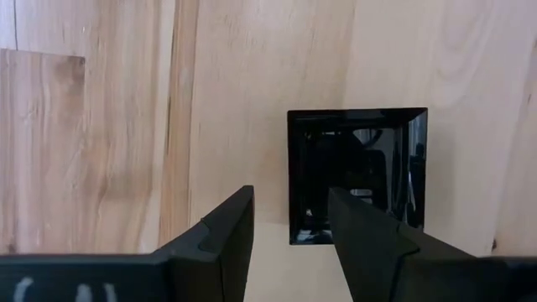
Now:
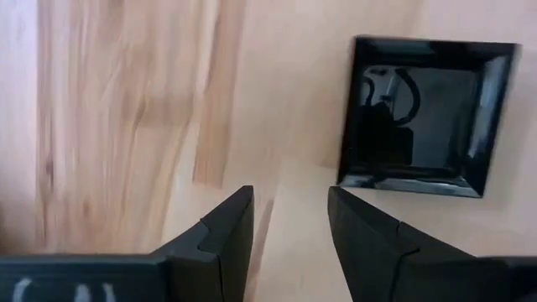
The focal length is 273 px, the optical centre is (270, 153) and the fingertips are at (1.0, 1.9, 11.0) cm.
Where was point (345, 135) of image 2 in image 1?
[291, 192]
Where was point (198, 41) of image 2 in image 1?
[154, 122]
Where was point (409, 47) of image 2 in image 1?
[337, 115]
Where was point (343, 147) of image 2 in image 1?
[291, 203]
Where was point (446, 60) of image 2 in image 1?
[372, 123]
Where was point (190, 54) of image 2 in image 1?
[146, 133]
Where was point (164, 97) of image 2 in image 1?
[125, 173]
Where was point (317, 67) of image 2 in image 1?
[262, 138]
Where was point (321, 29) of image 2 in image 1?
[261, 107]
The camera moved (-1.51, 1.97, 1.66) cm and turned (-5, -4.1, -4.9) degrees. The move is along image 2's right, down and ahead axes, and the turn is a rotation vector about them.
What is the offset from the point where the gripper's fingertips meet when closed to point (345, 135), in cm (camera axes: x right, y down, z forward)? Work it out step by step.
In image 1: (291, 192)
Lens distortion: small
With the camera's turn undone = (291, 192) rotated by (5, 4.1, 4.9) degrees = (308, 171)
Disparity in x = 308 - 345 = -37 px
Pixels from centre = 308 - 270 = 38 px
Depth = (focal length × move right - pixels from centre × move ahead) / disparity = (273 × (-1.51) - 38 × 1.66) / (-37) = (-412.23 - 63.08) / (-37) = -475.31 / (-37) = 12.8 cm
Right of the camera = (x - centre x) × depth / focal length = (345 - 270) × 12.8 / 273 = 3.5 cm
Down from the camera = (y - centre y) × depth / focal length = (135 - 153) × 12.8 / 273 = -0.8 cm
Offset = (right, down, depth) - fingertips = (3.5, -0.8, 12.8) - (1.0, 1.9, 11.0) = (2.5, -2.7, 1.8) cm
Between the fingers? no
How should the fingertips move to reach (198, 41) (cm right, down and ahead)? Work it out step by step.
In image 1: (154, 122)
Lens distortion: small
With the camera's turn undone = (154, 122) rotated by (5, 4.1, 4.9) degrees = (179, 90)
Disparity in y = 90 - 41 = 49 px
Pixels from centre = 90 - 153 = -63 px
Depth = (focal length × move down - pixels from centre × move ahead) / disparity = (273 × 1.97 - (-63) × 1.66) / 49 = (537.81 - (-104.58)) / 49 = 642.39 / 49 = 13.1 cm
Right of the camera = (x - centre x) × depth / focal length = (198 - 270) × 13.1 / 273 = -3.5 cm
Down from the camera = (y - centre y) × depth / focal length = (41 - 153) × 13.1 / 273 = -5.4 cm
Offset = (right, down, depth) - fingertips = (-3.5, -5.4, 13.1) - (1.0, 1.9, 11.0) = (-4.5, -7.3, 2.1) cm
Between the fingers? no
